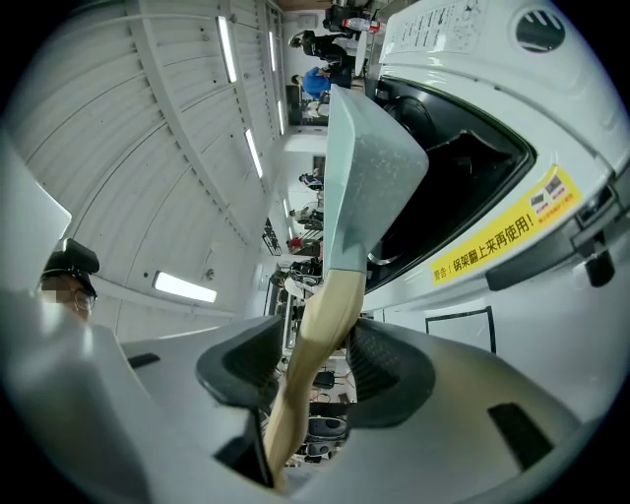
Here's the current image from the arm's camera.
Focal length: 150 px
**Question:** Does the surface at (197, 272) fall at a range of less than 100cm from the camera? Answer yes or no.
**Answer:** No

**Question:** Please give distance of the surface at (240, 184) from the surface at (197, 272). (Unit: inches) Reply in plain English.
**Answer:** The 3D distance between the surface at (240, 184) and the surface at (197, 272) comes to 91.3in.

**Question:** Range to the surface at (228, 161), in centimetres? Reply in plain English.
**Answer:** The camera is separated from the surface at (228, 161) by 267.5cm.

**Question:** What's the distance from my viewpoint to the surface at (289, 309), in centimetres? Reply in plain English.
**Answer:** The surface at (289, 309) sits 303.6cm from the camera.

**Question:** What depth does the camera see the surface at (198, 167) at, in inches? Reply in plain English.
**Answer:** The distance between the lens and the surface at (198, 167) is 70.1in.

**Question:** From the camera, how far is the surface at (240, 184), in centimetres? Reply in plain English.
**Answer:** The surface at (240, 184) lies at roughly 333.3cm from the camera.

